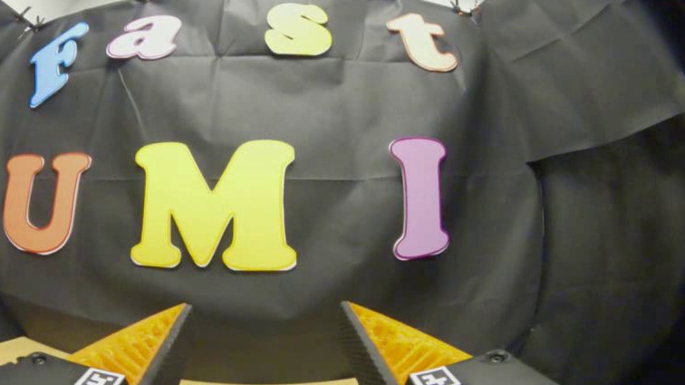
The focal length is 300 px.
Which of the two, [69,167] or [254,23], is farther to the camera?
[254,23]

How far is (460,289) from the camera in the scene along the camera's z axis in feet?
2.442

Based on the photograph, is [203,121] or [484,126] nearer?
[203,121]

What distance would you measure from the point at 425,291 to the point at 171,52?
1.104 metres

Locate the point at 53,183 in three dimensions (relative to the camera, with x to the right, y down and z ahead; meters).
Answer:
(-0.771, -0.027, 0.504)

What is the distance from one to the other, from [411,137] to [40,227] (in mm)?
1092

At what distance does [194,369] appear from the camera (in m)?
0.554

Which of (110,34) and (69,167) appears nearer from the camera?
(69,167)

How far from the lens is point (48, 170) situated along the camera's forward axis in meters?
0.507

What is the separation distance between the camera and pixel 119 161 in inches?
23.06

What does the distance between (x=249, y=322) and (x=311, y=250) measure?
0.807ft

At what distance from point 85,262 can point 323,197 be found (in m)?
0.634

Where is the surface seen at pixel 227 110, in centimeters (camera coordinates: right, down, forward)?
(-30.0, -25.6, 71.8)

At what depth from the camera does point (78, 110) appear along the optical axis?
0.578m

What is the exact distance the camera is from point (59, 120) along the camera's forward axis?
54.9 centimetres

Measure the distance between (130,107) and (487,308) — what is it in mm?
1225

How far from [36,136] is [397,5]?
1532 millimetres

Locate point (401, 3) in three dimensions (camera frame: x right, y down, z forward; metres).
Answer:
(0.347, -0.970, 1.080)

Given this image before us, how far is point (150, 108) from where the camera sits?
0.645m

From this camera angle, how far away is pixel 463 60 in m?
0.996

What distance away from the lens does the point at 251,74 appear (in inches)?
30.54
